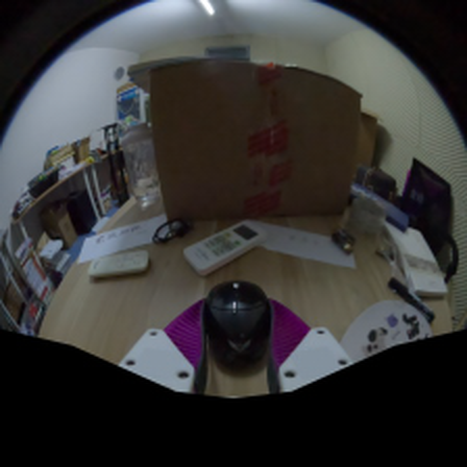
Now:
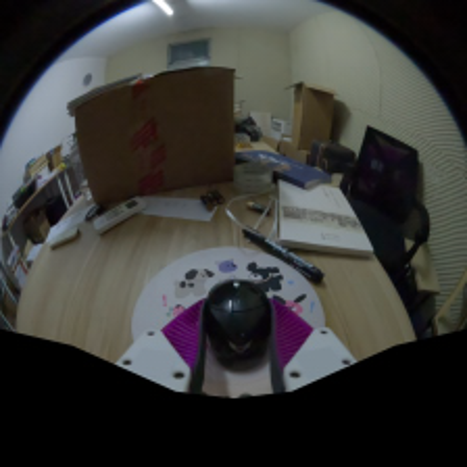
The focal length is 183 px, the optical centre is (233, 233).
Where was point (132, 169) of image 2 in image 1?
[241, 182]
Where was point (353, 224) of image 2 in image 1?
[437, 269]
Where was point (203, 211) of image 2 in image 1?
[340, 254]
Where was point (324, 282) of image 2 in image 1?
[432, 323]
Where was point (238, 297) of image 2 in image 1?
moved
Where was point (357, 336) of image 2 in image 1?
out of view
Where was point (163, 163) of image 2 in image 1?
[284, 183]
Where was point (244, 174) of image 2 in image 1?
[369, 213]
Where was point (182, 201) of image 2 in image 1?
[308, 236]
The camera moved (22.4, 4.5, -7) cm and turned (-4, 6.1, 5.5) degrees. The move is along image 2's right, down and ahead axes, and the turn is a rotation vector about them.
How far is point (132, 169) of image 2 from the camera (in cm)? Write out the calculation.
Same point in image 1: (241, 182)
Lens distortion: too large to triangulate
Estimated depth ~ 38.8 cm
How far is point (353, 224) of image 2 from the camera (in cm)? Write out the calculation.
Same point in image 1: (437, 269)
Lens distortion: too large to triangulate
Estimated depth ~ 30.4 cm
